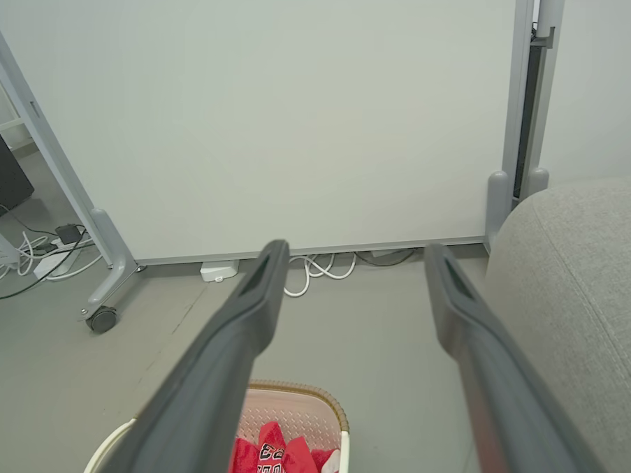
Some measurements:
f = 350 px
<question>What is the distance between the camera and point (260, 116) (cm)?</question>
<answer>69.2 cm</answer>
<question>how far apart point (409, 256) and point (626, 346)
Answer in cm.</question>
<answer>66.6 cm</answer>
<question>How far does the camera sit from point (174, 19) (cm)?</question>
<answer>62.1 cm</answer>
